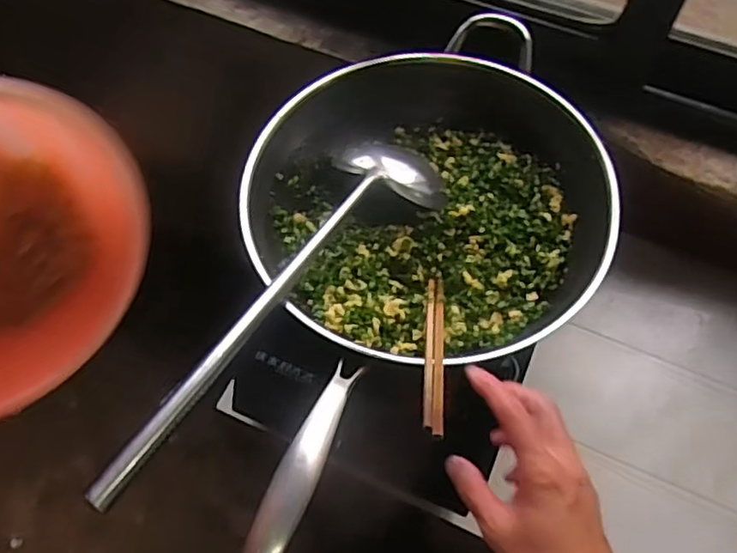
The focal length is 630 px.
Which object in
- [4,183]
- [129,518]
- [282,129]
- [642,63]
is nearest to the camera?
[4,183]

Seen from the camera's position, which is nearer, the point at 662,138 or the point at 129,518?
the point at 662,138

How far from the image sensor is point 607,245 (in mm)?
555

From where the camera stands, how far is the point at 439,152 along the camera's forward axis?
0.700 meters

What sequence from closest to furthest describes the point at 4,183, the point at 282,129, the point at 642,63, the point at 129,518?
1. the point at 4,183
2. the point at 282,129
3. the point at 642,63
4. the point at 129,518

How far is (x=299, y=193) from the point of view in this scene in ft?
2.215

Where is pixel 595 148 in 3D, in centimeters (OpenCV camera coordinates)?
(21.7, -12.2, 60.2)

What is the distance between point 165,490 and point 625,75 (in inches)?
48.32

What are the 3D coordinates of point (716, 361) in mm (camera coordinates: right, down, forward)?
(423, 103, 767)

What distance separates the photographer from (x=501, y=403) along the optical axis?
0.425 m

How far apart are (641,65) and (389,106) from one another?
0.950 feet

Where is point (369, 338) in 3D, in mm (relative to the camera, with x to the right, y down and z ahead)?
(1, 57, 578)

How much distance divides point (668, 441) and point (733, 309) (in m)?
0.191

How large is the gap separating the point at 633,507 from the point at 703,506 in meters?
0.070

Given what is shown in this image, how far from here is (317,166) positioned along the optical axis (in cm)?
68.8

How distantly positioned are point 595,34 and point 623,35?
30 mm

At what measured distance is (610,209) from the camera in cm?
57.2

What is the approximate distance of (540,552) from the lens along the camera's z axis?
391mm

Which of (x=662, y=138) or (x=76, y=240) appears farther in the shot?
(x=662, y=138)

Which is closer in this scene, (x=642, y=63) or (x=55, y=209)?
(x=55, y=209)

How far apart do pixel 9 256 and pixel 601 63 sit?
0.633m

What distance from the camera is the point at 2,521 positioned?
1.293 m

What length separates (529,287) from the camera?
0.615m
